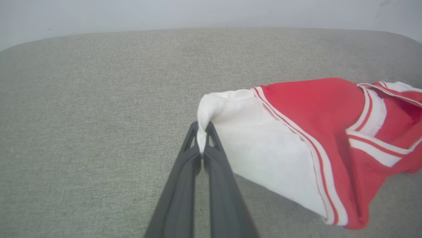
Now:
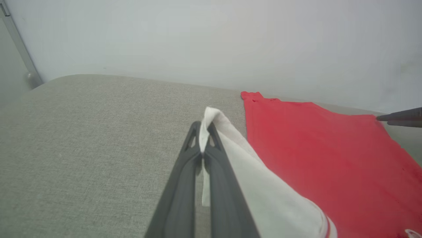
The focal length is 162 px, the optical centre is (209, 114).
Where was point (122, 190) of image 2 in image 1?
[87, 173]
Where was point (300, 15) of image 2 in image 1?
out of view
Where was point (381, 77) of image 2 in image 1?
out of view
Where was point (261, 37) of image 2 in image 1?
out of view
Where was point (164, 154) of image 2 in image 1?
[128, 124]
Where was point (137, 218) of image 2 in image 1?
[109, 200]
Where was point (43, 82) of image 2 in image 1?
out of view
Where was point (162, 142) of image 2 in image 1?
[124, 110]
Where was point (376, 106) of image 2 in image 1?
[370, 24]
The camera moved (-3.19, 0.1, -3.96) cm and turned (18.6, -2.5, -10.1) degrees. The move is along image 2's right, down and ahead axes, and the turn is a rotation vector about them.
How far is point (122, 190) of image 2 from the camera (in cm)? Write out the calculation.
Match in image 1: (87, 173)
Lens distortion: small
Corrected for the turn = (87, 173) rotated by (-18.6, 2.5, 10.1) degrees = (64, 212)
Shift in x = 64 - 122 = -58 px
Pixels from centre = 64 - 209 = -145 px
Depth = (focal length * move right - pixels from centre * move ahead) / shift = (162 * (-3.19) - (-145) * (-3.96)) / (-58) = (-516.78 - 574.2) / (-58) = -1090.98 / (-58) = 18.8 cm
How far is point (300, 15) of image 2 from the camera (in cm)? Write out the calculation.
Match in image 1: out of view, so can't triangulate
Depth ~ 46.9 cm
